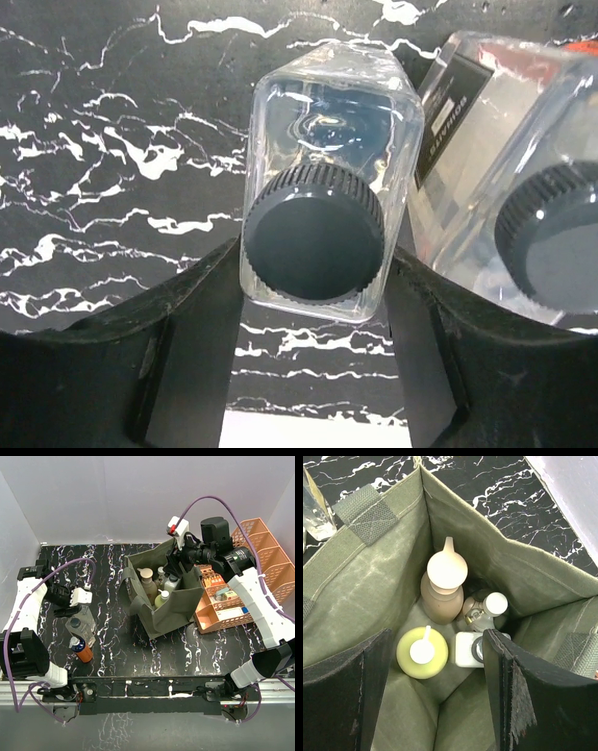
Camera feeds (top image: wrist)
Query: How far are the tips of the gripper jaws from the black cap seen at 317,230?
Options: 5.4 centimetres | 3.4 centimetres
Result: 5.4 centimetres
